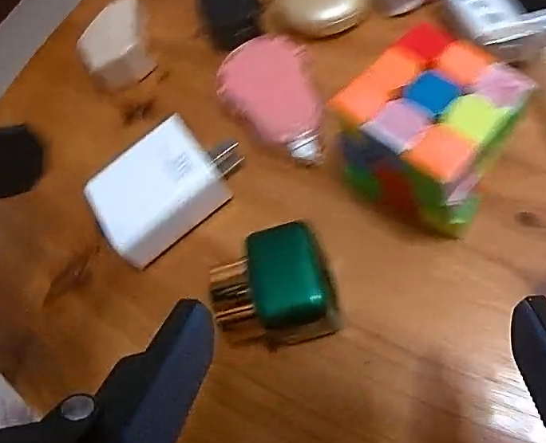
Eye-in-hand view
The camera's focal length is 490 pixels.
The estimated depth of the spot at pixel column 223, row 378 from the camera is 202 mm.
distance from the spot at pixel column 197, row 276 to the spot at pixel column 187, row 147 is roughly 59 mm
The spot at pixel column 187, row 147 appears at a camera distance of 222 mm.
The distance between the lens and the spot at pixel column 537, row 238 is 188 mm.
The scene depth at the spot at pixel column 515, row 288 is 183 mm.
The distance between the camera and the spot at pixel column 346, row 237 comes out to 213 mm.
